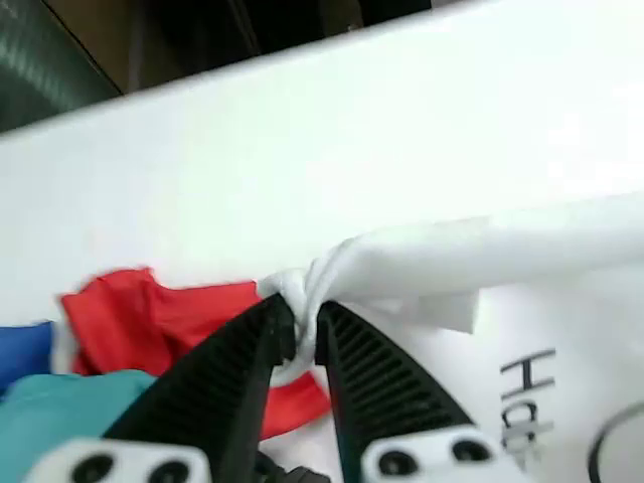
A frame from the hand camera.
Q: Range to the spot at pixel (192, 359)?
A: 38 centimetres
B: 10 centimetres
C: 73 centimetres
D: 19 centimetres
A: B
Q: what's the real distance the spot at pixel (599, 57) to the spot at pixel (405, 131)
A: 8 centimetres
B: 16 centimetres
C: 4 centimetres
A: B
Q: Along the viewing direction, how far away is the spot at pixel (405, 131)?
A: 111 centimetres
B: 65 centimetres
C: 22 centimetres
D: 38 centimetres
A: D
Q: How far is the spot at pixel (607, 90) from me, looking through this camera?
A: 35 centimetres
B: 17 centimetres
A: A
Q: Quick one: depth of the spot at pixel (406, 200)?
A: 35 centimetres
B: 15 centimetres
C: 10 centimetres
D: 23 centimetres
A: A
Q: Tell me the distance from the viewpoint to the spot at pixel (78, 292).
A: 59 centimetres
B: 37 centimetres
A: B
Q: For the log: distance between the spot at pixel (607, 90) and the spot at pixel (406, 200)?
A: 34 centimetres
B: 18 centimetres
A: B
